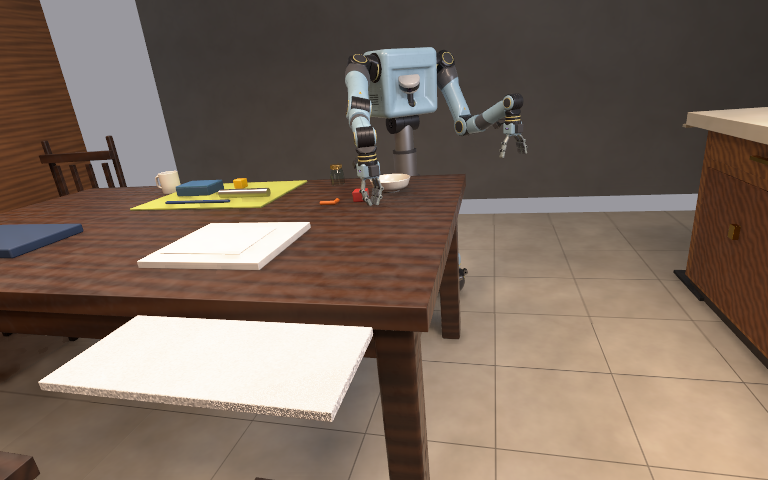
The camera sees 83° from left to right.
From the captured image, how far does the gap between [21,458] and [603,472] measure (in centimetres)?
150.8

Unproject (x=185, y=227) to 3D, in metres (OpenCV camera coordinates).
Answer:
(-0.670, -0.042, 1.453)

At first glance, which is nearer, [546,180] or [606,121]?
[606,121]

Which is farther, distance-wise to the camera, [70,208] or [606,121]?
[606,121]

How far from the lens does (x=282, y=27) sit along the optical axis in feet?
13.97

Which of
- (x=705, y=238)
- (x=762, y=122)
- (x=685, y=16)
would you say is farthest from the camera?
(x=685, y=16)

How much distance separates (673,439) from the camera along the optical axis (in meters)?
1.40

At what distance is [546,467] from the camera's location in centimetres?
133.9

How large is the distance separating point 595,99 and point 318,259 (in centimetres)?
368.7

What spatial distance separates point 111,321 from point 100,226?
679 millimetres

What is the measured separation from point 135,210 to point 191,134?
11.573ft

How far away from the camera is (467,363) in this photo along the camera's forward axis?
1864 millimetres

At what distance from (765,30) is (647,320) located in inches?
118.48

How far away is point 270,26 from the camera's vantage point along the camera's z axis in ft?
14.05

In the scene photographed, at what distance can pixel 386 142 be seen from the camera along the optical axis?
441.2cm

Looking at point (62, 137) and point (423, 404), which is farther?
point (62, 137)

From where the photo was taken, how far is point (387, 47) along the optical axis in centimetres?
409.5

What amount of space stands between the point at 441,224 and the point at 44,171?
355.2 cm

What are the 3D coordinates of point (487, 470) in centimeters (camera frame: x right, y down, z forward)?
(32.4, 72.2, 134.8)

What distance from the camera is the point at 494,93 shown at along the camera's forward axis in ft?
13.18

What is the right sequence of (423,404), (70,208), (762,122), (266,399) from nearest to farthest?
1. (266,399)
2. (423,404)
3. (762,122)
4. (70,208)

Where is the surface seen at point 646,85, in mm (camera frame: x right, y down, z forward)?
(2265, -1333, 3714)

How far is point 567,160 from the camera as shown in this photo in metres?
4.07
